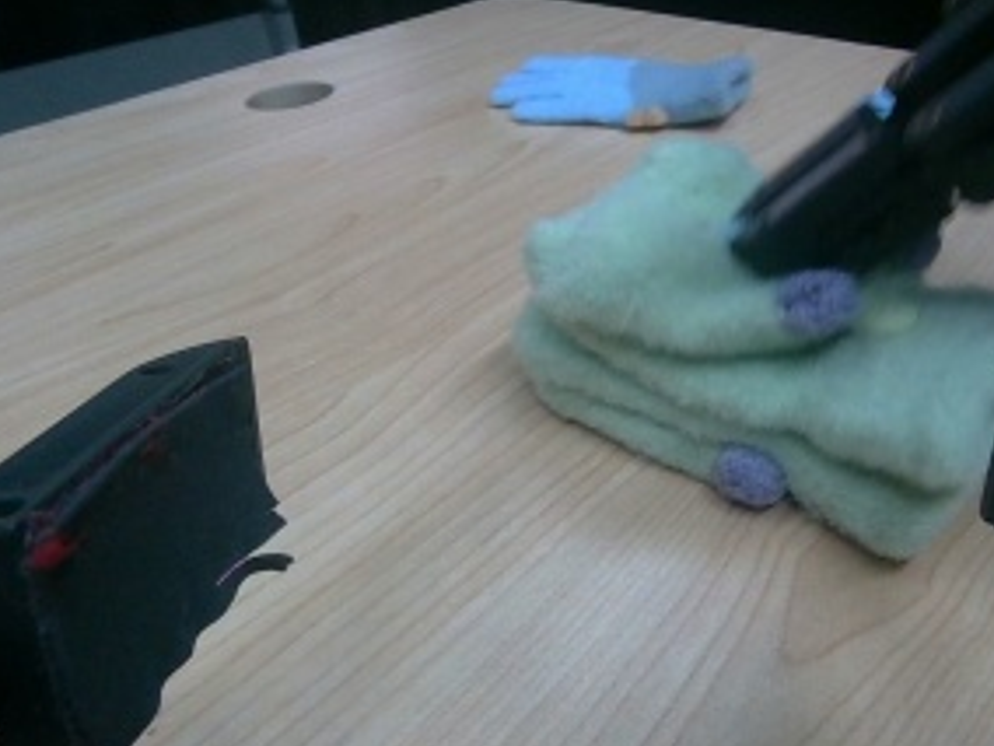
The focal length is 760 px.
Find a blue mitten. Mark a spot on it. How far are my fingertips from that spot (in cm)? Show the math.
Where the fingertips would meet: at (617, 397), depth ≈ 11.4 cm
Blue mitten: at (565, 89), depth ≈ 38.4 cm
Forward = object depth - fingertip depth = 38.4 - 11.4 = 27.0 cm
Right of the fingertips ≈ -0.3 cm
Down from the fingertips ≈ -13.8 cm
Straight-line distance = √(forward² + right² + down²) = √(27.0² + (-0.3)² + (-13.8)²) = 30.3 cm
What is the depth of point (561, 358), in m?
0.185
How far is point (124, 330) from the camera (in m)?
0.243
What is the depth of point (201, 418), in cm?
7.8
